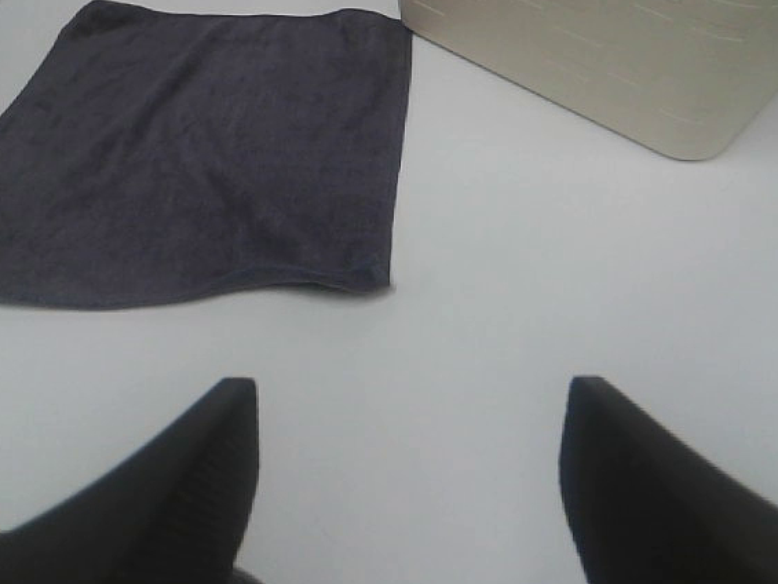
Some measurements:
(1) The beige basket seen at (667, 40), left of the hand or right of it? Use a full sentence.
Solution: Horizontally, the beige basket seen at (667, 40) is offset from the gripper to the right.
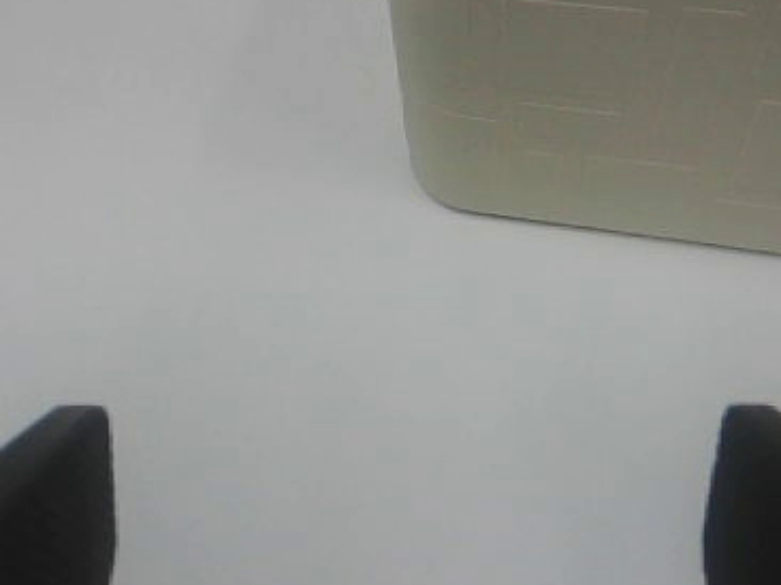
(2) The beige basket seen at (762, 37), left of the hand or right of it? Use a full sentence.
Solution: Horizontally, the beige basket seen at (762, 37) is offset from the gripper to the right.
